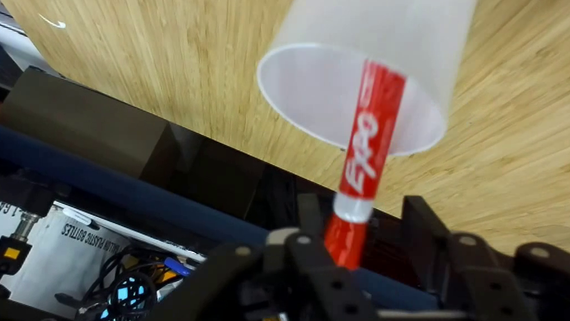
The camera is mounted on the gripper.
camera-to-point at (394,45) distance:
121mm
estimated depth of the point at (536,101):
243mm
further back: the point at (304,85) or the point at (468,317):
the point at (304,85)
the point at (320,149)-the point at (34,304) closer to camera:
the point at (320,149)
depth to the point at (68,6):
342mm
